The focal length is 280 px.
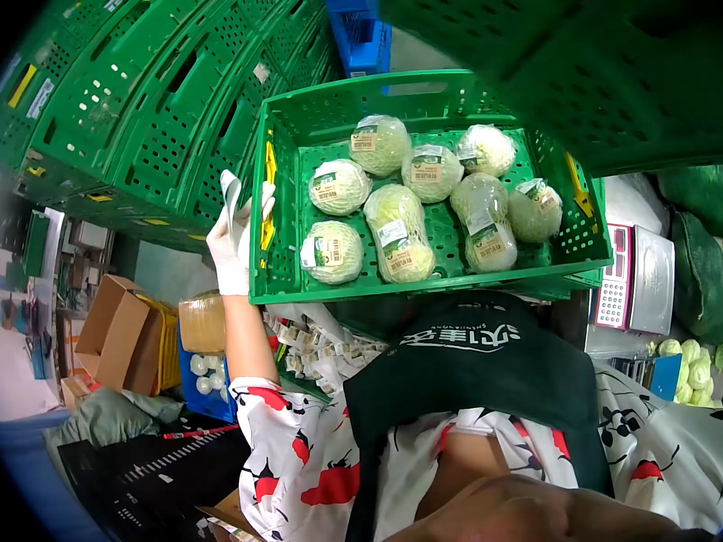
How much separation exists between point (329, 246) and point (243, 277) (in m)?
0.17

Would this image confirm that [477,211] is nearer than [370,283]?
Yes

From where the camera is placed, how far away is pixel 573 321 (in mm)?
1100

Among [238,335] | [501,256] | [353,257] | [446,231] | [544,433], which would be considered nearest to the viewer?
[544,433]

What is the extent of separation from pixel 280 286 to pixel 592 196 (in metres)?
0.59

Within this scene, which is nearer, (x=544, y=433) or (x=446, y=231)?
(x=544, y=433)

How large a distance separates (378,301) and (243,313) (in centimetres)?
97.6

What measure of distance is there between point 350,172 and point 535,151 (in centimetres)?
44.3

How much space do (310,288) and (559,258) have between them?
1.843ft

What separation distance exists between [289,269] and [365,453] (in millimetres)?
436

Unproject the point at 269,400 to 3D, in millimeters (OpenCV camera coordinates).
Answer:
(-130, 178, 342)

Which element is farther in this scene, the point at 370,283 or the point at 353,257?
the point at 370,283

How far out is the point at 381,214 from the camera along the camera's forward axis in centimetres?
50.8

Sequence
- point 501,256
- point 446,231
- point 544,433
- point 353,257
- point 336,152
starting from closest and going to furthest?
point 544,433 < point 501,256 < point 353,257 < point 446,231 < point 336,152

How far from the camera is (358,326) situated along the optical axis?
1.43 meters

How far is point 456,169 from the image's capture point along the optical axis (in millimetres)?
500

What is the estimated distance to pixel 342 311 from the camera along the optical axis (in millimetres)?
1451

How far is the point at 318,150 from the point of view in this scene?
0.65 metres

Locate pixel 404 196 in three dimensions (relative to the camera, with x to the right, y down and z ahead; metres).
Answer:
(0.078, -0.137, 0.497)

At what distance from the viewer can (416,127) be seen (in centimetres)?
59.5

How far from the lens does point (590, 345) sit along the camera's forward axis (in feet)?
1.84

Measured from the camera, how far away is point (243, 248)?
42.9cm

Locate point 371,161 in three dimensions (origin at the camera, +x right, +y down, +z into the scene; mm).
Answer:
(17, -217, 525)
